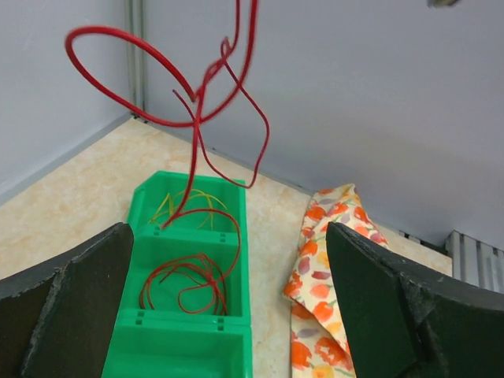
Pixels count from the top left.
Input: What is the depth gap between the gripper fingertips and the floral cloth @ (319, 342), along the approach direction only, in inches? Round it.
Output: 2 inches
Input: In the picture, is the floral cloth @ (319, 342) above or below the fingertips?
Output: below
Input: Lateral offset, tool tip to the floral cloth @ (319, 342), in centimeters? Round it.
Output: right 12 centimeters
